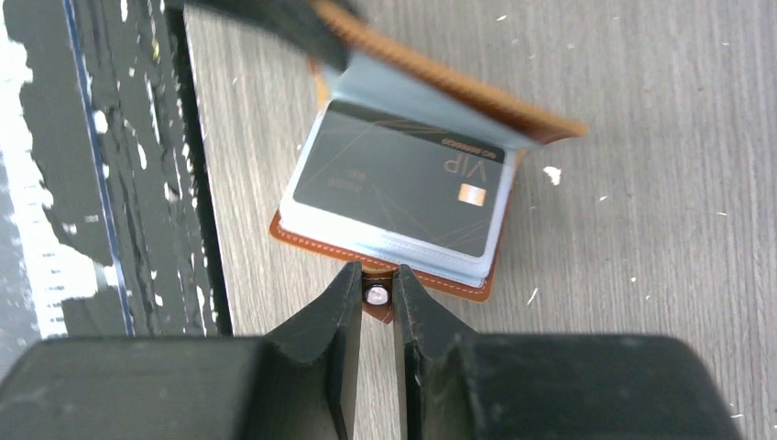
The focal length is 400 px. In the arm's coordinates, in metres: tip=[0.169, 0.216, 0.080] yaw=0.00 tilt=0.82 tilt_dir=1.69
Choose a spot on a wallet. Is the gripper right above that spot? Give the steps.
Wallet: pixel (392, 80)
Going straight down, the gripper lands at: (375, 272)
Error right in the picture ~ 0.006 m
Error up in the picture ~ 0.070 m
Picture right, in the arm's axes = (cos(yaw), sin(yaw)) = (cos(0.00), sin(0.00)) = (1.000, 0.000)
Picture up, in the arm's axes = (-sin(yaw), cos(yaw)) = (0.000, 1.000)
Move = error right * picture right + error up * picture up = 0.006 * (1.000, 0.000) + 0.070 * (0.000, 1.000) = (0.006, 0.070) m
Target = tip + move = (0.169, 0.216) + (0.006, 0.070) = (0.175, 0.286) m
Length of the move = sqrt(0.006**2 + 0.070**2) = 0.070 m
Lined up (within 0.02 m)? 0.070 >= 0.02, so no
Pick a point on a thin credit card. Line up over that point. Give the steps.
Thin credit card: pixel (400, 174)
Going straight down, the gripper lands at: (375, 272)
Error right in the picture ~ 0.007 m
Error up in the picture ~ 0.038 m
Picture right, in the arm's axes = (cos(yaw), sin(yaw)) = (cos(0.00), sin(0.00)) = (1.000, 0.000)
Picture up, in the arm's axes = (-sin(yaw), cos(yaw)) = (0.000, 1.000)
Move = error right * picture right + error up * picture up = 0.007 * (1.000, 0.000) + 0.038 * (0.000, 1.000) = (0.007, 0.038) m
Target = tip + move = (0.169, 0.216) + (0.007, 0.038) = (0.176, 0.254) m
Length of the move = sqrt(0.007**2 + 0.038**2) = 0.039 m
Already lined up (within 0.02 m)? 0.039 >= 0.02, so no
